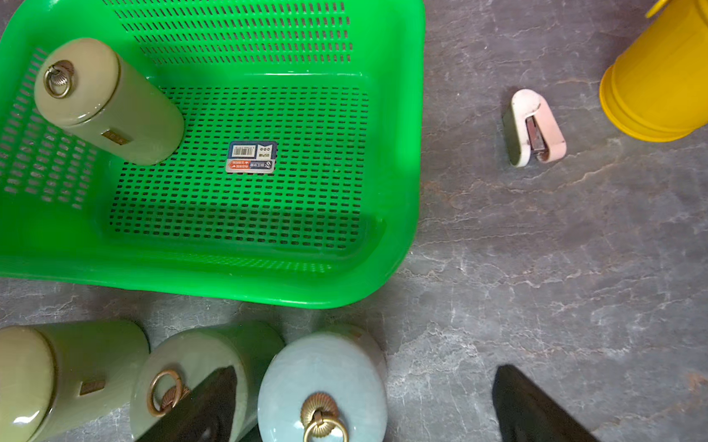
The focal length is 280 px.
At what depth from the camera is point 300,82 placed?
1.077 ft

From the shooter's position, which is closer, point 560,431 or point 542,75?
point 560,431

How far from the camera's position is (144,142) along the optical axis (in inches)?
11.51

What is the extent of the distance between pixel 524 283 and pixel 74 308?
0.456m

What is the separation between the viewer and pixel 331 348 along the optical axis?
0.176 meters

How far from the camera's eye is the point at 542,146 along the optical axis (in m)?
0.259

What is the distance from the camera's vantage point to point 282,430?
0.167m

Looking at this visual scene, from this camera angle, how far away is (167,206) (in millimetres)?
314

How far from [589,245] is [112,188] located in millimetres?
500

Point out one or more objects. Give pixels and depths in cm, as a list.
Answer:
- small sticker (251, 156): 31.4 cm

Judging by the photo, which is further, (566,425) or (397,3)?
(397,3)

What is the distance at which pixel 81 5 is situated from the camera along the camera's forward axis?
0.288 meters

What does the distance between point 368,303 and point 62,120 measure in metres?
0.304

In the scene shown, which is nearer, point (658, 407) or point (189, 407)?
point (189, 407)

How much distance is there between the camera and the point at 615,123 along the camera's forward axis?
0.271 meters

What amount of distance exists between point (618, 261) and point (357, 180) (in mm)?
247

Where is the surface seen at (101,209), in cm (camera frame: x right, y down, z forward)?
(-28.4, -1.2, 32.4)

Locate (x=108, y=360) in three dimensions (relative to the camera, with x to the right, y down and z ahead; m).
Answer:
(-0.206, 0.110, 0.241)
